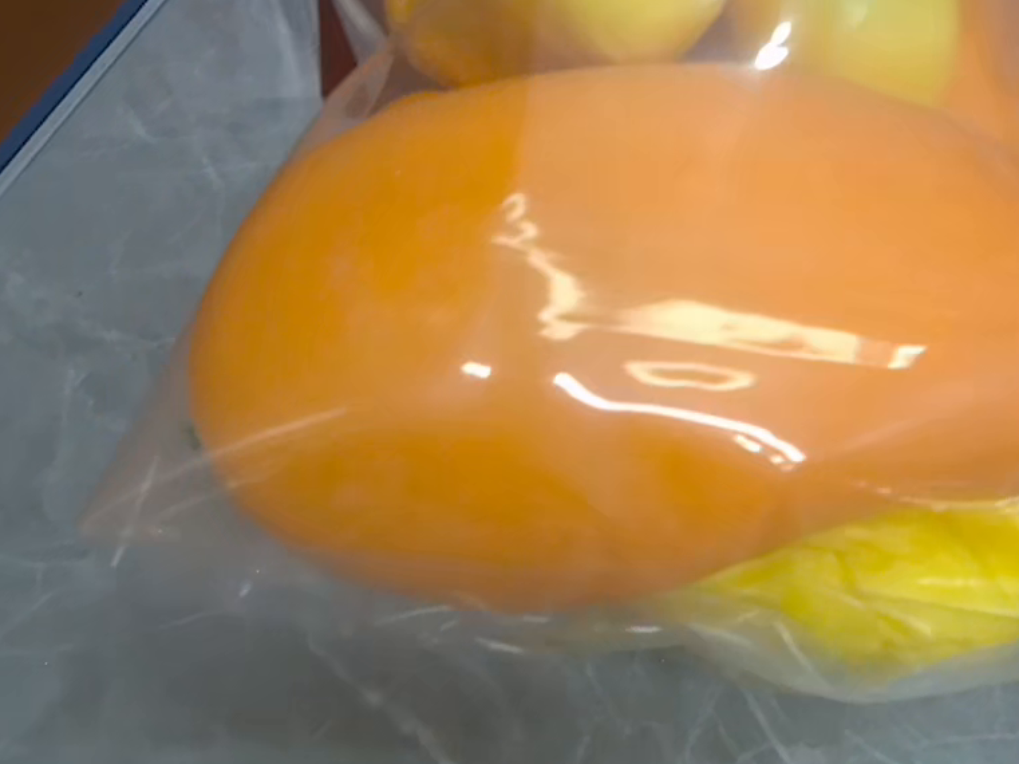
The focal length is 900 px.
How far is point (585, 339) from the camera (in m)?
0.11
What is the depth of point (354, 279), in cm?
11.6
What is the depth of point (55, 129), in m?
0.29
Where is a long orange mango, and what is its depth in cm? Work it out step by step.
Position in the image: (608, 322)
Endpoints: (617, 67), (732, 563)
Apparent size = sqrt((732 - 617)^2 + (563 - 67)^2) = 509 px
True size: about 6.7 cm
Distance = focal length * true size / apparent size = 900 * 6.7 / 509 = 11.8 cm
